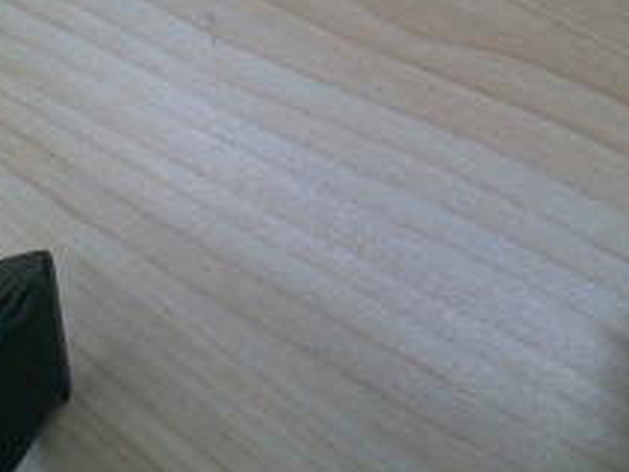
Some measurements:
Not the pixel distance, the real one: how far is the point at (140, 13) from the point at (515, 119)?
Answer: The vector from the point at (140, 13) to the point at (515, 119) has a length of 3.1 in.
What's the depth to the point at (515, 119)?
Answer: The range from the camera to the point at (515, 119) is 4.7 in.
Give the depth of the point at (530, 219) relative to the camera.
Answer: Looking through the camera, the point at (530, 219) is about 4.4 in away.
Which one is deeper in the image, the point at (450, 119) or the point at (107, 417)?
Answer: Between the point at (107, 417) and the point at (450, 119), the object deeper in the scene is the point at (450, 119).
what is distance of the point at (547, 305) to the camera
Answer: From the lens, the point at (547, 305) is about 4.1 in away.
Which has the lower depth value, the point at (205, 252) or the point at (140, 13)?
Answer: Of the two, the point at (205, 252) and the point at (140, 13), the one nearest the camera is the point at (205, 252).
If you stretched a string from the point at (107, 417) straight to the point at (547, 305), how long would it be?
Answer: The distance separating the point at (107, 417) and the point at (547, 305) is roughly 2.8 in.
